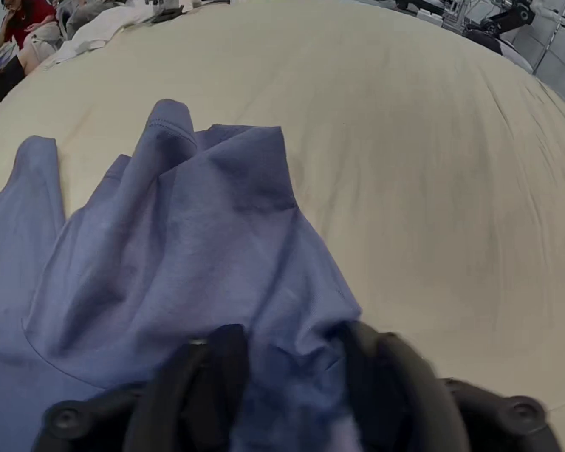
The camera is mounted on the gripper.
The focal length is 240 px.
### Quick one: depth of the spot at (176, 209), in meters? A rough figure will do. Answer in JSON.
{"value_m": 0.13}

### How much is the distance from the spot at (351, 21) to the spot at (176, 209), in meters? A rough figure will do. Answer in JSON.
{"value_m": 0.42}

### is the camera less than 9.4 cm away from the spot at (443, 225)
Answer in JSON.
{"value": false}

